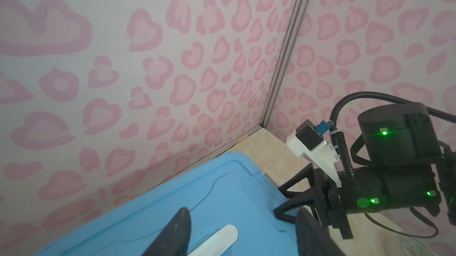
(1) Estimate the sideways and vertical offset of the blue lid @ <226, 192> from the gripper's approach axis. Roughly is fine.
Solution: 2 cm to the left, then 16 cm down
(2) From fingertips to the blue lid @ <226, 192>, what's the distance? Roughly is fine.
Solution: Approximately 23 cm
